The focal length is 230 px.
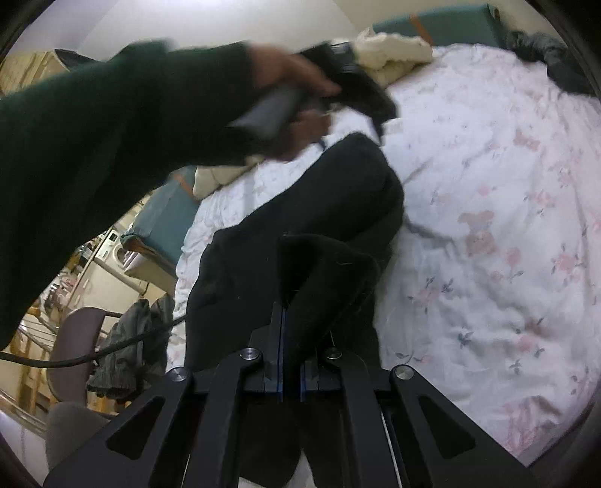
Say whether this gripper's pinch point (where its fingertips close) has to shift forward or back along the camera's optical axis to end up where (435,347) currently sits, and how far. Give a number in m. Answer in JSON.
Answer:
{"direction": "forward", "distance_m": 0.030}

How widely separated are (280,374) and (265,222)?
0.353m

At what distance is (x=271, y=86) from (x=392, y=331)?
22.9cm

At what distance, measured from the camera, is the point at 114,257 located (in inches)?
86.06

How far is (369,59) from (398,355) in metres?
0.853

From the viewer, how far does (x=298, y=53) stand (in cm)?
11.5

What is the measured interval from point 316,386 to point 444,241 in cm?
22.2

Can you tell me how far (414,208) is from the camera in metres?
0.269

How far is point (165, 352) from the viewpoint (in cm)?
40.8

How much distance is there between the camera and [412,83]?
50.8cm

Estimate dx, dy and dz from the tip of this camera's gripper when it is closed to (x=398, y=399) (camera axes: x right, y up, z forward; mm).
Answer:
(32, -10, -74)

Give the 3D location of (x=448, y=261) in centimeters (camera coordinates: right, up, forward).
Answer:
(16.1, -1.3, 19.8)

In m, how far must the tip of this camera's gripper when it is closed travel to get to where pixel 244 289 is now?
0.228

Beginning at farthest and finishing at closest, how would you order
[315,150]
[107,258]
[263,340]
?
1. [107,258]
2. [315,150]
3. [263,340]

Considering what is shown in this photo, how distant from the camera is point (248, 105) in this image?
0.122 m

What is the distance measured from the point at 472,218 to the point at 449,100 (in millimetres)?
373

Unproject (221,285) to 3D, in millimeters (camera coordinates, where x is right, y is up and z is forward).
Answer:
(-122, -63, 380)

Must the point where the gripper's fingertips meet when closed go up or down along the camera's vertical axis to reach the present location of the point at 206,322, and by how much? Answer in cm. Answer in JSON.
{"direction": "down", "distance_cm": 8.5}

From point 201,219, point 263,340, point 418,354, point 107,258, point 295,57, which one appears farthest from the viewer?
point 107,258

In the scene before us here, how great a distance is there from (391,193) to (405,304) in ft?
0.432

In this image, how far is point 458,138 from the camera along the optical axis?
10.90 inches

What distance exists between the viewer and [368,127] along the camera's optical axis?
48.5 centimetres

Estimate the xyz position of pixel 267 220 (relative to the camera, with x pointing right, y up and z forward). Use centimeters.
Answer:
(-4.5, 5.0, 40.7)

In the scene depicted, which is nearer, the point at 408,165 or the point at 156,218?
the point at 408,165

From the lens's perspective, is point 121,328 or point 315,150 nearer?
point 121,328

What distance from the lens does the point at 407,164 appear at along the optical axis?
32.3 cm

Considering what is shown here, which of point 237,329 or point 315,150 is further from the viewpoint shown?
point 315,150
